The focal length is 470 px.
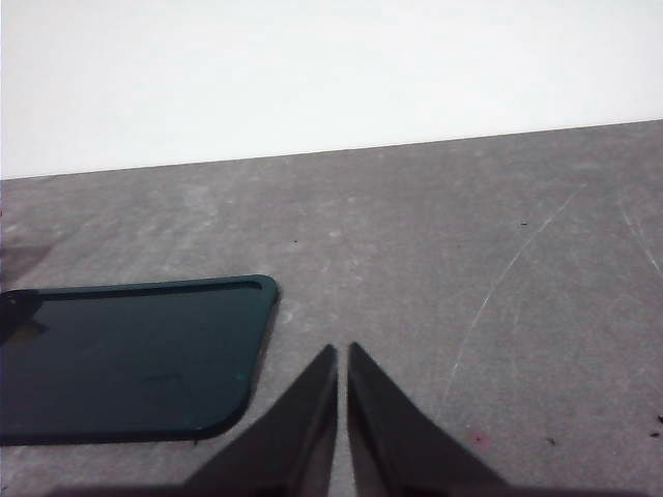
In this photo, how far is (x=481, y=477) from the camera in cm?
6.7

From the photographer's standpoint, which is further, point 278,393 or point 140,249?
point 140,249

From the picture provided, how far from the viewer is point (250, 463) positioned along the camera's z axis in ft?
0.235

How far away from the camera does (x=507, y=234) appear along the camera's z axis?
17.31 inches

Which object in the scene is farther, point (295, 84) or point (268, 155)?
point (268, 155)

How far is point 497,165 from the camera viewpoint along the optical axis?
594 millimetres

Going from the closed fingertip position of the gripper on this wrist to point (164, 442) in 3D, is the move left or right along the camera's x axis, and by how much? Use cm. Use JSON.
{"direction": "left", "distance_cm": 10.3}

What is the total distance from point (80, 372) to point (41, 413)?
0.037 m

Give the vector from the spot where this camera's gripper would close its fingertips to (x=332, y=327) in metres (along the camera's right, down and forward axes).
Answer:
(-0.007, 0.031, 0.225)

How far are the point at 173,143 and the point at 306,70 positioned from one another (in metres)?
0.233

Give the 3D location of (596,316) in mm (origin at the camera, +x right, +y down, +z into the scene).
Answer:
(178, 48, 327)

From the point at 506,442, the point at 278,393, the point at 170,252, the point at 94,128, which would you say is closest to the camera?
the point at 506,442

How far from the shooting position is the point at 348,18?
2.040 feet

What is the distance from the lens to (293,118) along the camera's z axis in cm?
69.0

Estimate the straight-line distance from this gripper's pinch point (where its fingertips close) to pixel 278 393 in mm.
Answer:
188

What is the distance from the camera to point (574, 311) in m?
0.335

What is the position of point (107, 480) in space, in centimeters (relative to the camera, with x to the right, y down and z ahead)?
(-12.5, 12.6, 25.3)

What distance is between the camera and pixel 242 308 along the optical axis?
1.235ft

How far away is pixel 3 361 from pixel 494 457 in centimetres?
34.8

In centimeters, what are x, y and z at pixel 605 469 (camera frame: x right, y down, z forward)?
(13.0, 10.9, 22.8)

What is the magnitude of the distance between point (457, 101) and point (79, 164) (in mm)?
588

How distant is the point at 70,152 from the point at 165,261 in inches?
15.62

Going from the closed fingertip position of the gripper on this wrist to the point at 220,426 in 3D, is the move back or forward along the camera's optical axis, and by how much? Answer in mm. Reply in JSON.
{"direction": "forward", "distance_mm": 151}

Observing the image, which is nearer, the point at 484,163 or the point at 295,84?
the point at 484,163

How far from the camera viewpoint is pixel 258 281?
40.1cm

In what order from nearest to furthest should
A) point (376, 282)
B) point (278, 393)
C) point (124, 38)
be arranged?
point (278, 393)
point (376, 282)
point (124, 38)

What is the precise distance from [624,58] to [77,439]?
741mm
